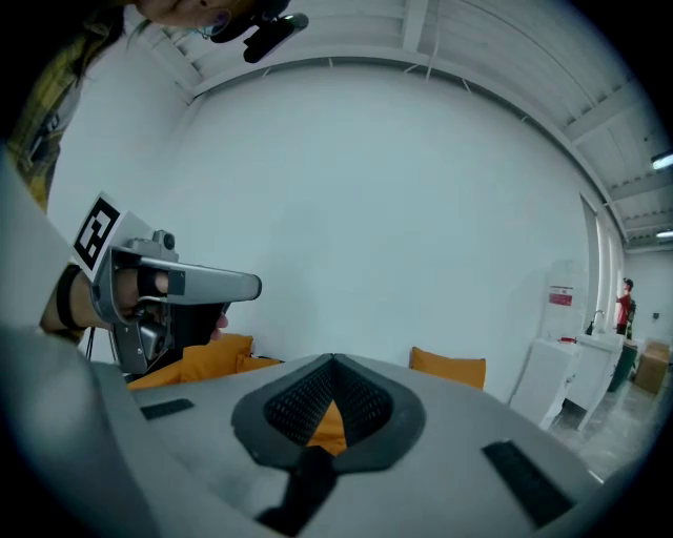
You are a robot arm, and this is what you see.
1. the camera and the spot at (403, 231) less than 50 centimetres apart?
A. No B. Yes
A. No
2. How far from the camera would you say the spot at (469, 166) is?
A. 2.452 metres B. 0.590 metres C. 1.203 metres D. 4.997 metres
B. 0.590 metres
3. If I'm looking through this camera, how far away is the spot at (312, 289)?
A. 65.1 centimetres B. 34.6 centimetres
A. 65.1 centimetres
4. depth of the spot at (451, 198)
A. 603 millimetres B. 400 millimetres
A. 603 millimetres
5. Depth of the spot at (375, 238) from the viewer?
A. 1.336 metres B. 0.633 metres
B. 0.633 metres
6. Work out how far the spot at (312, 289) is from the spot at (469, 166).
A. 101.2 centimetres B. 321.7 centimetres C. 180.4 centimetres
A. 101.2 centimetres
